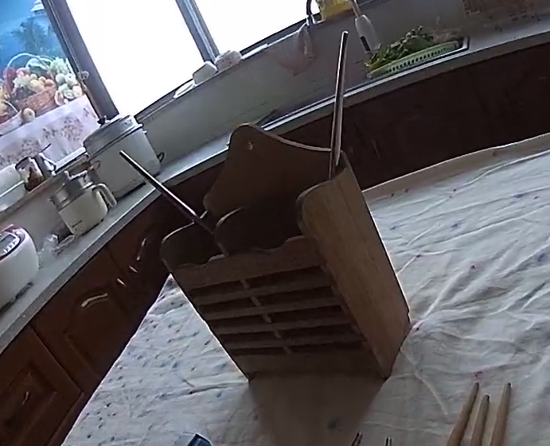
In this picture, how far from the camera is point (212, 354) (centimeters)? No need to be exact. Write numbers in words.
Forty-eight centimetres
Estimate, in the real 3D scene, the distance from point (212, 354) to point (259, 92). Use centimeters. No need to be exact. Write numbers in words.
One hundred sixty-seven centimetres
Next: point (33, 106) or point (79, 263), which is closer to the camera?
Point (79, 263)
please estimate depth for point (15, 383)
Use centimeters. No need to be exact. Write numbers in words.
One hundred three centimetres
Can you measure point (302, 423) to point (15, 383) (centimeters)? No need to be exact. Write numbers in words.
Ninety-nine centimetres
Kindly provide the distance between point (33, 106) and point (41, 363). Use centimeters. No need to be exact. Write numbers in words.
One hundred forty-four centimetres
